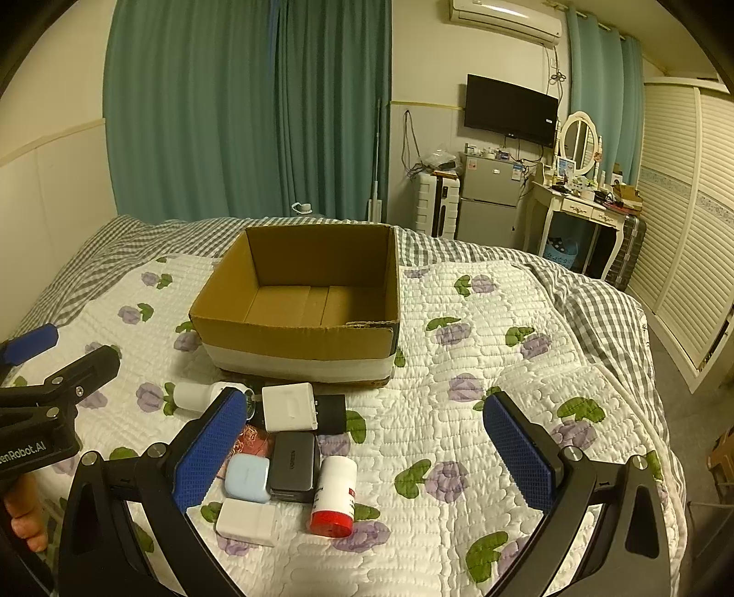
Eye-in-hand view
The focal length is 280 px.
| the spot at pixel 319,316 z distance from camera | 40 cm |
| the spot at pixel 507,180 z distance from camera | 154 cm |
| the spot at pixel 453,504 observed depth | 20 cm |
